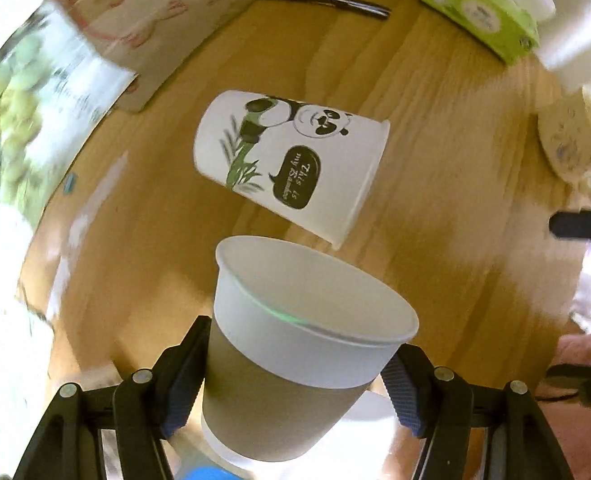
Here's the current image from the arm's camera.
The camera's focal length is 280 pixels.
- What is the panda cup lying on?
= A wooden table
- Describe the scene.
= A black two-fingered gripper is around a paper cup with a white top and a brown lower part, above a wooden table. Another paper cup with a panda design lies on its side nearby. Parts of other items, including a green package and a brown paper item, are visible around the edges.
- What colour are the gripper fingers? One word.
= Black
- Looking at this photo, what's the depth of the wooden table seen at <447, 227>? Measure in mm.
= 167
- depth check: the point at <206, 283> vs the point at <256, 326>, which is farther
= point at <206, 283>
- What's the extra depth of the point at <92, 115> beyond the brown sleeve seen at <282, 413>? Measure in mm.
= 79
